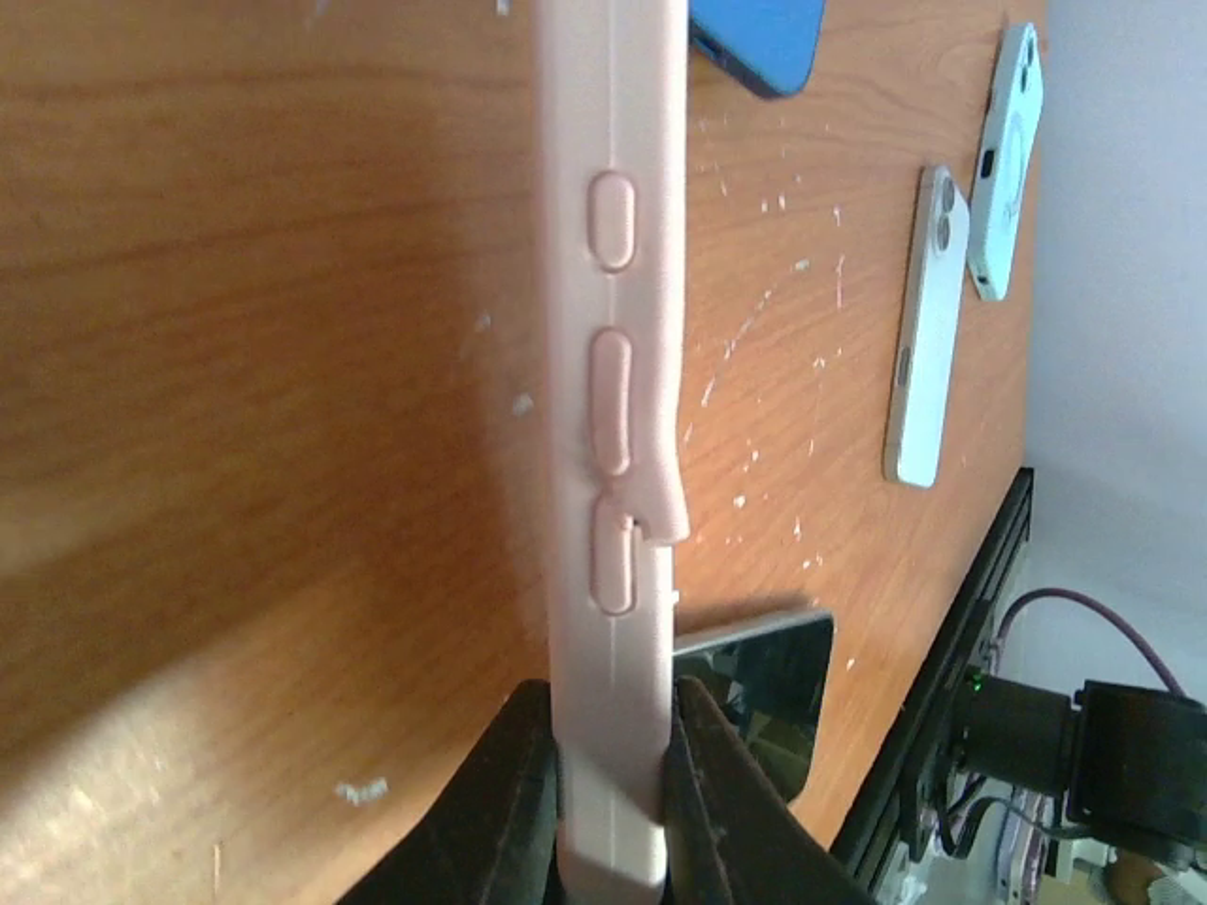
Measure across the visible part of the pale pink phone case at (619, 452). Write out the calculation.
Physical size: about 1.1 cm
Edges: (547, 452), (676, 452)
Size in the image = 676 - 547 = 129 px
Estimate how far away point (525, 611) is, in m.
0.150
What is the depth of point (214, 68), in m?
0.092
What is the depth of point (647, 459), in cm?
6.3
